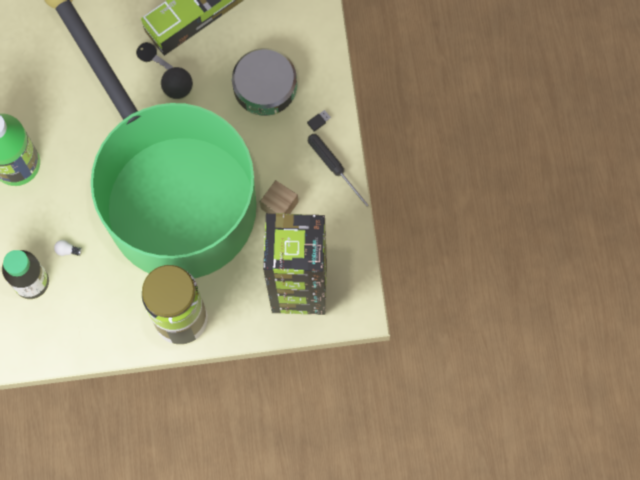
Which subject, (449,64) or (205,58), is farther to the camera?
(449,64)

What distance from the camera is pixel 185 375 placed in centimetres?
259.1

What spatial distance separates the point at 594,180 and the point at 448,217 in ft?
0.88

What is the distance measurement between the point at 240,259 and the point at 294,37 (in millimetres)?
315

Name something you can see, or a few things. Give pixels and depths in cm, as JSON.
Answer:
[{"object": "key", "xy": [150, 54], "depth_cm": 201.6}, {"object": "cube", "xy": [279, 199], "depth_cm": 192.4}]

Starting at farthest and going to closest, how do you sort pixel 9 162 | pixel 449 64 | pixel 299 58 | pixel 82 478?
pixel 449 64, pixel 82 478, pixel 299 58, pixel 9 162

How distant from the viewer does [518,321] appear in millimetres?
2608

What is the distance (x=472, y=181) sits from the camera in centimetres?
268.0

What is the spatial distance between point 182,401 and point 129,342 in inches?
26.90

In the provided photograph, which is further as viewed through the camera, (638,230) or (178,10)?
(638,230)

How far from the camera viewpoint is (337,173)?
6.414ft

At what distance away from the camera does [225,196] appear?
195.8 centimetres

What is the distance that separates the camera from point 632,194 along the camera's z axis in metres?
2.67

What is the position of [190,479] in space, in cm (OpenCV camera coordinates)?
(-21.7, 40.2, 254.1)

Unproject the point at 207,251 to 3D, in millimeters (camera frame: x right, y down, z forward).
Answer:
(-136, 14, 1832)

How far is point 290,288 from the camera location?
1791 mm

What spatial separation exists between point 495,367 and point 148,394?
59.4cm

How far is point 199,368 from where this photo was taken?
2.59m
